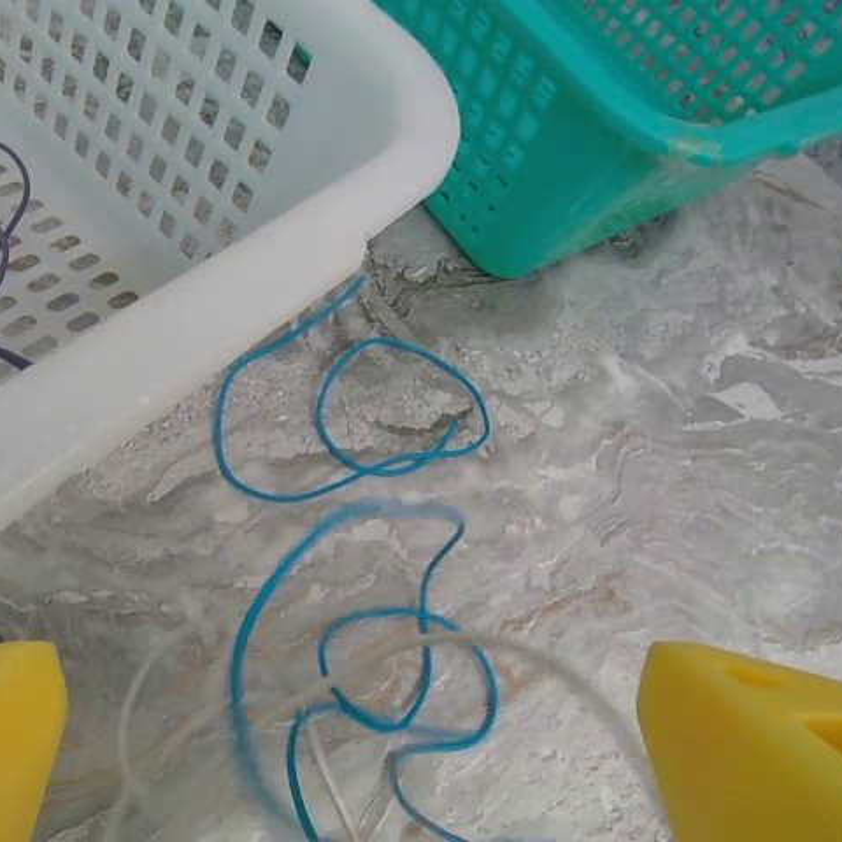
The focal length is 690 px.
<question>How far to the left or right of where the gripper is pointing is the teal basket at pixel <609, 113>?</question>
<answer>About 69 mm right.</answer>
<question>Looking at the image, is the white basket at pixel <178, 127> situated on the gripper's left or right?</question>
<answer>It's left for the white basket at pixel <178, 127>.</answer>
<question>If we only count the gripper's forward direction, how far is the teal basket at pixel <609, 113> from the fingertips?</question>
<answer>Still 131 mm.</answer>
<question>Vertical misalignment, gripper frame, to the teal basket at pixel <609, 113>: how much and which way?</question>
<answer>Estimate: 68 mm up.</answer>
<question>How far is the white basket at pixel <178, 127> beyond where the jaws currently end, along the gripper axis?</question>
<answer>Looks like 160 mm.</answer>
